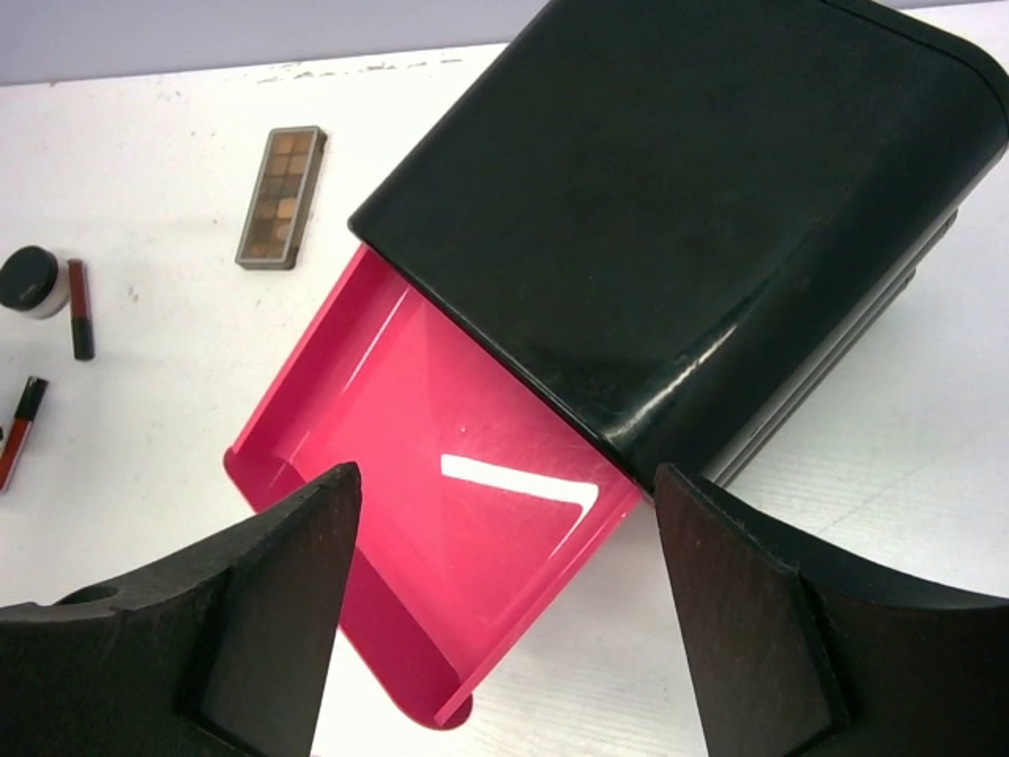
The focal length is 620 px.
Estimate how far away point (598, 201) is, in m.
0.237
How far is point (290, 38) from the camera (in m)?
0.543
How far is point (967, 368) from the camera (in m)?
0.349
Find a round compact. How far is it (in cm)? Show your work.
Position in the image: (33, 275)
Edge pixels: (34, 246), (34, 317)
Span in the image = 317 − 246 = 71 px
Physical span ≈ 6.5 cm
Distance = focal length × physical span ÷ span in the image = 620 × 6.5 ÷ 71 = 56.8 cm
